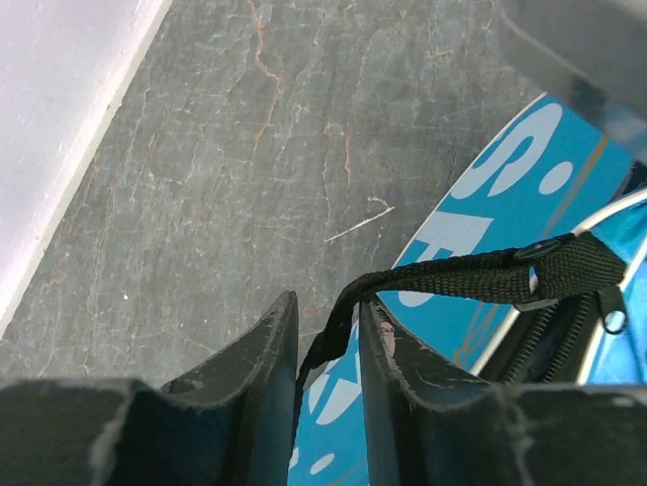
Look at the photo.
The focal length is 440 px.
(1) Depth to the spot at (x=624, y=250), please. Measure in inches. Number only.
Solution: 5.0
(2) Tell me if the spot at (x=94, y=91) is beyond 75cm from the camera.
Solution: no
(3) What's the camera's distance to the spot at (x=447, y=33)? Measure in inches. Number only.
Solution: 15.5
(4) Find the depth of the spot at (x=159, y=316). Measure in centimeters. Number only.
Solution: 43.6
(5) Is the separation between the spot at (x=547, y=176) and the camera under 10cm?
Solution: no
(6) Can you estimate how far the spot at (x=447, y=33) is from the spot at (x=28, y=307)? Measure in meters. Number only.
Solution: 0.518
